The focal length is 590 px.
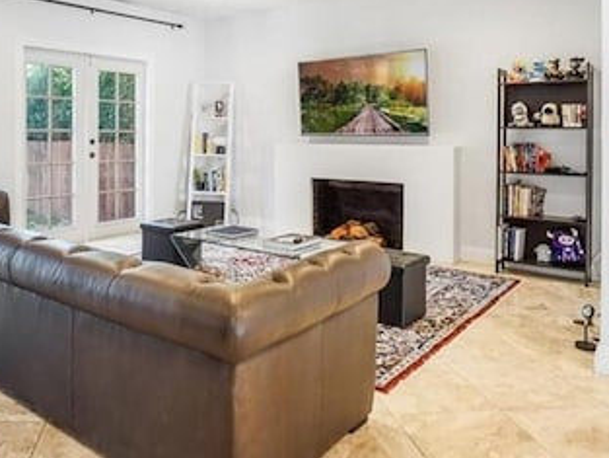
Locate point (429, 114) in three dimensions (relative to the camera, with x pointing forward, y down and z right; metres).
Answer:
(5.73, -1.09, 1.13)

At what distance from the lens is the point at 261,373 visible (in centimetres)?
172

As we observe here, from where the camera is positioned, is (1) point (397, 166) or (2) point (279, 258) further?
(1) point (397, 166)

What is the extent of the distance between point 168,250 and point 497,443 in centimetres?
281

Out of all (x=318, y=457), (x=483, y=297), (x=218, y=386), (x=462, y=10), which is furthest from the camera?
(x=462, y=10)

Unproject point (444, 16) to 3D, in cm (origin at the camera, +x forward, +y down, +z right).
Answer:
(560, -198, 126)

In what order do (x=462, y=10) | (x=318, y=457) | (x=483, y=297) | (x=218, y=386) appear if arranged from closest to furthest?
(x=218, y=386)
(x=318, y=457)
(x=483, y=297)
(x=462, y=10)

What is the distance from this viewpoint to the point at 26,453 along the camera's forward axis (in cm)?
207

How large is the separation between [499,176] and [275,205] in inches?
93.6

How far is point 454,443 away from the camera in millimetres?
2420

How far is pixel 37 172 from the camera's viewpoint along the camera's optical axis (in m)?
5.42

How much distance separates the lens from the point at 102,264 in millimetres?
1917

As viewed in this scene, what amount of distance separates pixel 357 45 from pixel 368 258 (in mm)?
4282

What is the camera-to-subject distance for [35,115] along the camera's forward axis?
531cm

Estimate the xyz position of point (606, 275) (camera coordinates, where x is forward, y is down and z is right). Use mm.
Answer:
(3183, 212, 1431)

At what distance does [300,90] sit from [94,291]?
15.8ft

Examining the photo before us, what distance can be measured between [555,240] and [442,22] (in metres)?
2.17

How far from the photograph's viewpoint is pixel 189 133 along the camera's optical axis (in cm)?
694

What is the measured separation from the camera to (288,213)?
21.1 feet

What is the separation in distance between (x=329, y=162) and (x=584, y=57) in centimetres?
233

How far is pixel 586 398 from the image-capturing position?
2.92 meters

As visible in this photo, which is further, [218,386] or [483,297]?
[483,297]

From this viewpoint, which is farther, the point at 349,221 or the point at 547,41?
the point at 349,221
